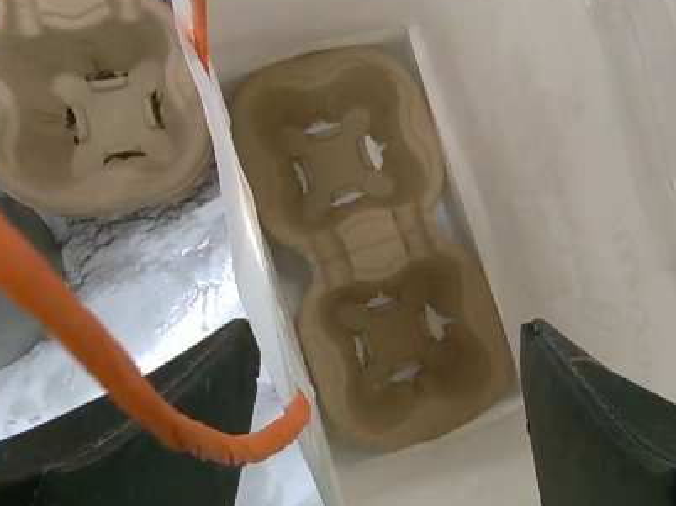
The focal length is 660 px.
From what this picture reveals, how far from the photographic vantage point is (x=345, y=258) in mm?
350

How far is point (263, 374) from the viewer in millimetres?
391

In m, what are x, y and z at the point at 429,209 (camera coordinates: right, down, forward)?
(0.050, -0.023, 0.351)

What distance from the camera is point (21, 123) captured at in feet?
1.104

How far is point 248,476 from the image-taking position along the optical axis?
389mm

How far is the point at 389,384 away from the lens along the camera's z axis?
36.6 cm

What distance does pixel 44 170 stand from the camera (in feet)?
1.127

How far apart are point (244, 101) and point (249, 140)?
0.063 ft

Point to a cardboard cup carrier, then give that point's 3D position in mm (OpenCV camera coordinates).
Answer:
(369, 261), at (17, 4, 352)

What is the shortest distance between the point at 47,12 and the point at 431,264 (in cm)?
22.8

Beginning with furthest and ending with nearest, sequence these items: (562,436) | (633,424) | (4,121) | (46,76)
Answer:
(46,76) → (4,121) → (562,436) → (633,424)

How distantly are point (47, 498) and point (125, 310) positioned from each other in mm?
336

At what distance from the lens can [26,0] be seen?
33.9cm

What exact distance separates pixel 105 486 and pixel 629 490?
0.061 meters

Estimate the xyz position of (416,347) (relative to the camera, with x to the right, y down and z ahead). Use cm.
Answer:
(4.5, 5.3, 37.0)

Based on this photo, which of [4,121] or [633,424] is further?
[4,121]

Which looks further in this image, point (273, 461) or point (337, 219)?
point (273, 461)

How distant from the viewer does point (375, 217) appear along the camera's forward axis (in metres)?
0.352
